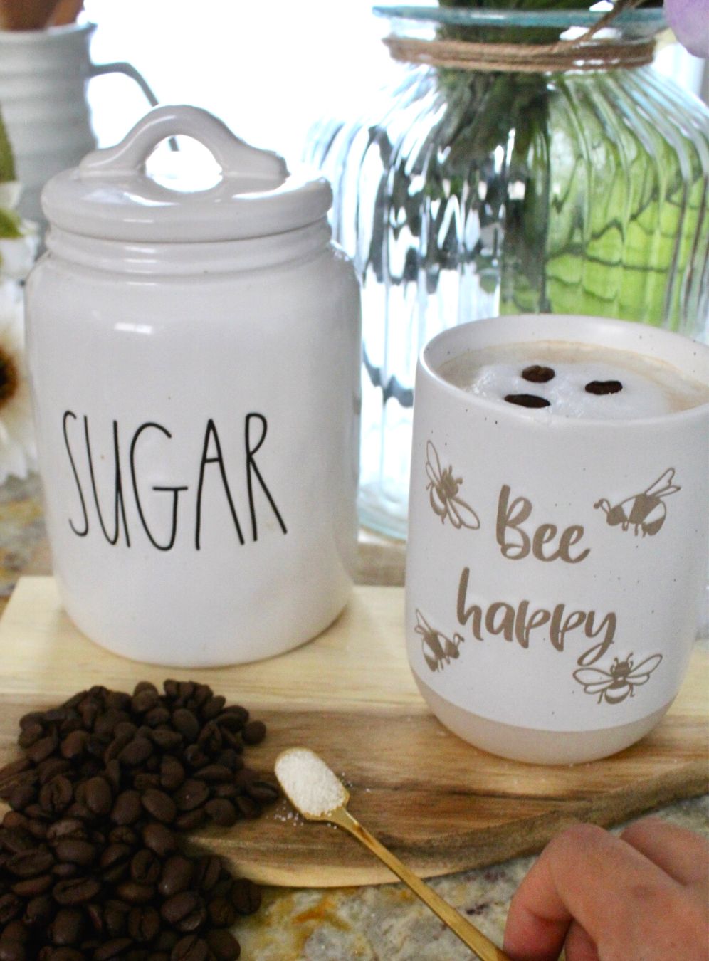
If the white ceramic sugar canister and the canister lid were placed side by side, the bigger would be the white ceramic sugar canister.
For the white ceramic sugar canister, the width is 0.101 metres.
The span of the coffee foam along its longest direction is 0.077 metres.
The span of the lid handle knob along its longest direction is 0.060 metres.
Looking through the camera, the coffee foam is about 0.479 metres away.
